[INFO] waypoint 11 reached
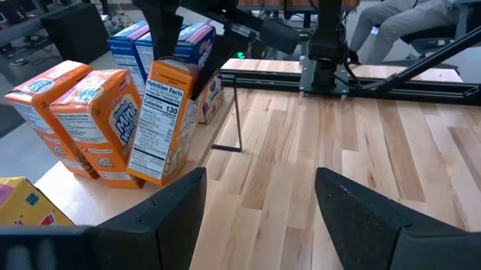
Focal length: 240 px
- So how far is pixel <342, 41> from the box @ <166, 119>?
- 0.484 metres.
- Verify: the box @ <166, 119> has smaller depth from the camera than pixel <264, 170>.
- Yes.
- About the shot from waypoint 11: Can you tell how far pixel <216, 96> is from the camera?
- 0.379 metres.
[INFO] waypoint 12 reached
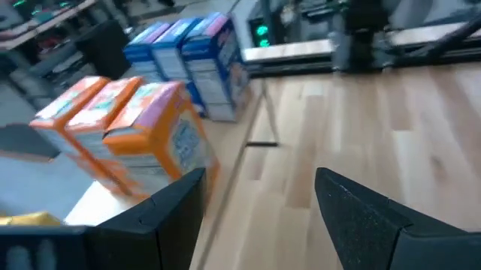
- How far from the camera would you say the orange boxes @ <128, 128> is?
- 0.174 metres.
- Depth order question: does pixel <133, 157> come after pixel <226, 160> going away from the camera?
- No.
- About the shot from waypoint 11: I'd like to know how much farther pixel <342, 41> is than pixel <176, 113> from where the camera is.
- 0.322 metres.
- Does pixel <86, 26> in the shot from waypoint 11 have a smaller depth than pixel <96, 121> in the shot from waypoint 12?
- No.
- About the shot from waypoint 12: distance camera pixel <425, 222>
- 0.060 metres.
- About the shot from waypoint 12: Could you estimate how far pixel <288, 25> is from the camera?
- 2.258 metres.
